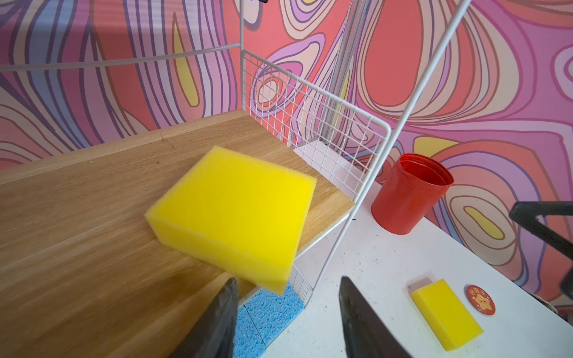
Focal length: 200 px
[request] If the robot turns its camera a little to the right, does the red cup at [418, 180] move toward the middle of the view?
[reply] Yes
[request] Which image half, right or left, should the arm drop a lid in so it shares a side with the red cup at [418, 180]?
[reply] Right
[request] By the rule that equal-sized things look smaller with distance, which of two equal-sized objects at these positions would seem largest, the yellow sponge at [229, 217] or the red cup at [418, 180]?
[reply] The yellow sponge
